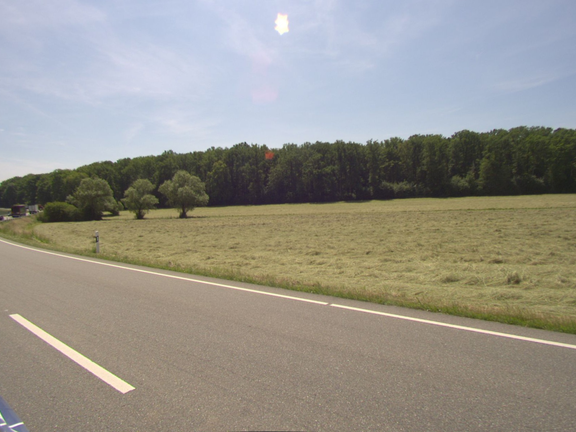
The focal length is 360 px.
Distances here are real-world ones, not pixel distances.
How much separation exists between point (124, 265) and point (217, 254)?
11.3 m

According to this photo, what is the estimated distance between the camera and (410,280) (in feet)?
43.2

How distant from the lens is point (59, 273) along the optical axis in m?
10.5

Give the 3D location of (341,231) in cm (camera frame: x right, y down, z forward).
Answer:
(572, 165, 3894)

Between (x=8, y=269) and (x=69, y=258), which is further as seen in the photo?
(x=69, y=258)

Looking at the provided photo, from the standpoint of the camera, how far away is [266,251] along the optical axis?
23827mm

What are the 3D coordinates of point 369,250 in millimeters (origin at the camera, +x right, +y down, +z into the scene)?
(4865, 2000, 21805)

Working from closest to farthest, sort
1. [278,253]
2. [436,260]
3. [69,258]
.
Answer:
[69,258]
[436,260]
[278,253]

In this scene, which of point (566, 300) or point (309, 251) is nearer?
point (566, 300)

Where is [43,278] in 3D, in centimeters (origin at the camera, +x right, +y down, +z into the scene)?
(-656, 163, 933)

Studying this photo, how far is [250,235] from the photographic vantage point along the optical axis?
39.9 m

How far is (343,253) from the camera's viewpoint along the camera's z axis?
807 inches

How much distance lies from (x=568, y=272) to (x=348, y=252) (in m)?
10.1

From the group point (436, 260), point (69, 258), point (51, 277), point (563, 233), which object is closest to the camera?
point (51, 277)

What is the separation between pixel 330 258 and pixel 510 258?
811 cm

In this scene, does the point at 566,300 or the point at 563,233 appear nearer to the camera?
the point at 566,300

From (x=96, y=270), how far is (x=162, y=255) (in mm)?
14481

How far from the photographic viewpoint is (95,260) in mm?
13649

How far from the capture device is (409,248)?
2072 centimetres

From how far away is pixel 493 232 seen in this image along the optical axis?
27.9 m

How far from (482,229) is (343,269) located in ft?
66.9

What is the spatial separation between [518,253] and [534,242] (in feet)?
14.3

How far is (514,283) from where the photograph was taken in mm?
11685
